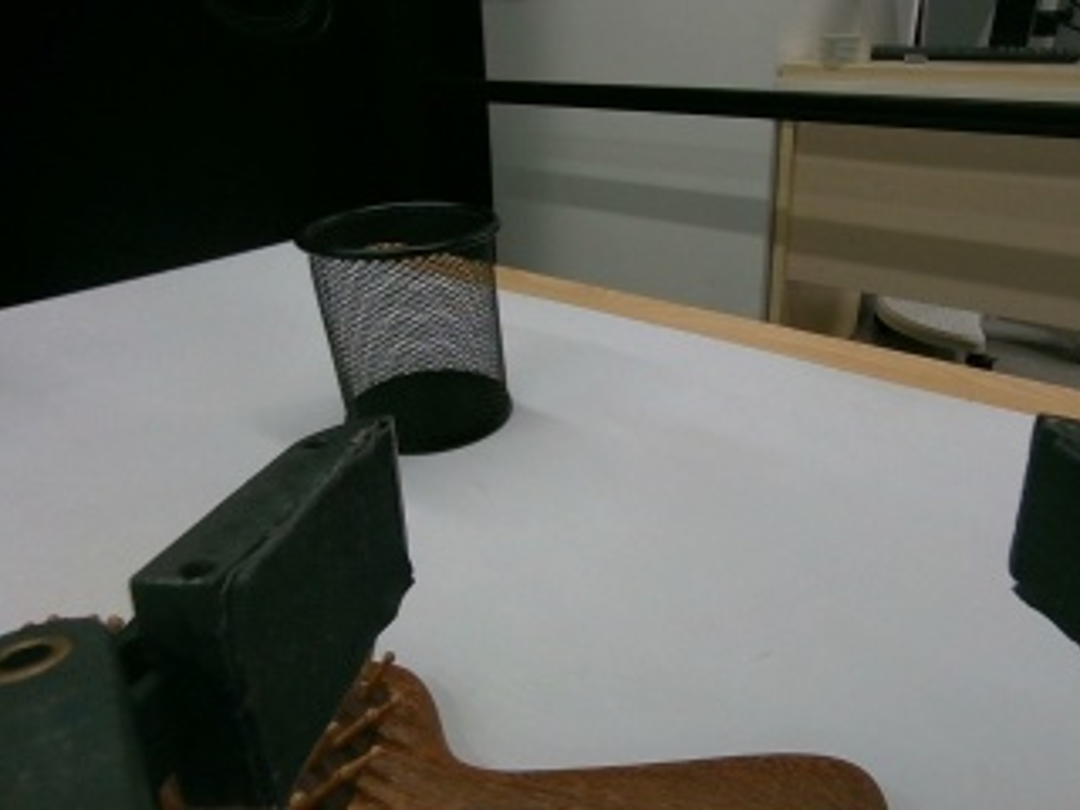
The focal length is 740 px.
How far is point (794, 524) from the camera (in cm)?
29.1
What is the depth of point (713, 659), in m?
0.230
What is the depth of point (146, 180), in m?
0.956
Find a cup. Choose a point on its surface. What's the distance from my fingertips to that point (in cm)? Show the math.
Where the fingertips would meet: at (704, 447), depth ≈ 11.2 cm
Cup: at (403, 254), depth ≈ 29.8 cm
Forward = object depth - fingertip depth = 29.8 - 11.2 = 18.6 cm
Right of the fingertips ≈ -10.8 cm
Down from the fingertips ≈ -6.7 cm
Straight-line distance = sqrt(forward^2 + right^2 + down^2) = sqrt(18.6^2 + (-10.8)^2 + (-6.7)^2) = 22.5 cm
